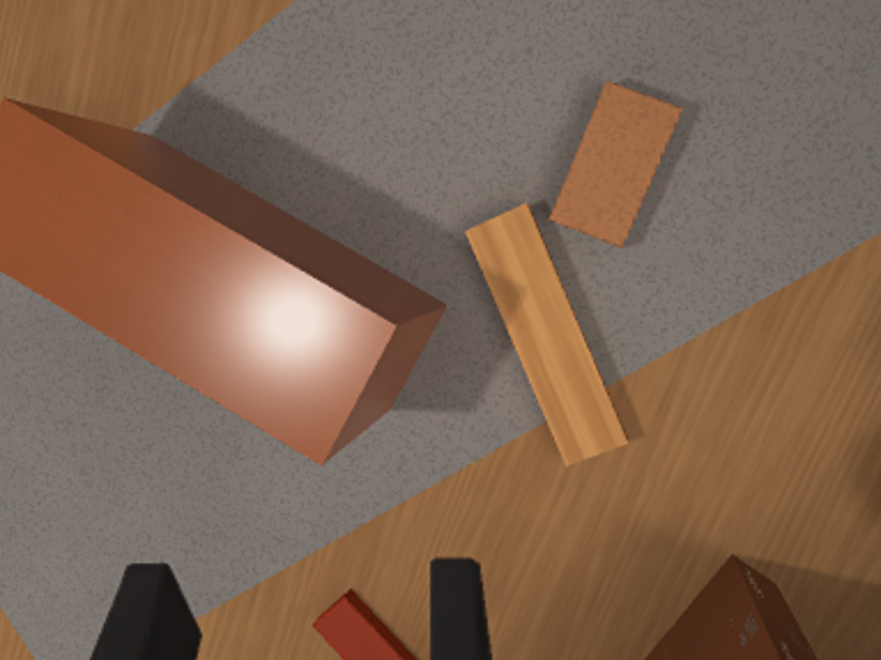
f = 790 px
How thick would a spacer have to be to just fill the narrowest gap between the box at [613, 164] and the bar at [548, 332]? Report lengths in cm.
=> 0.6
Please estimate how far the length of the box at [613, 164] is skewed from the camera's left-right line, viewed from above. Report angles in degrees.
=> 69
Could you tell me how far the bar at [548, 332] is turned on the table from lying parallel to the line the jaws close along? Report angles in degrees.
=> 68
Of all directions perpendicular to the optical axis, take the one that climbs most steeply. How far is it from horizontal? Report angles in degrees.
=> 12
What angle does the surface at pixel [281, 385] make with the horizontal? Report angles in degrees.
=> 0
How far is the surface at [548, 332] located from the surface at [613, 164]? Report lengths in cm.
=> 7.8
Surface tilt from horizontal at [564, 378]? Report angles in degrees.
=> 0
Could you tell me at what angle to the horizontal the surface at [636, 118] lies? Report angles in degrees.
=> 0
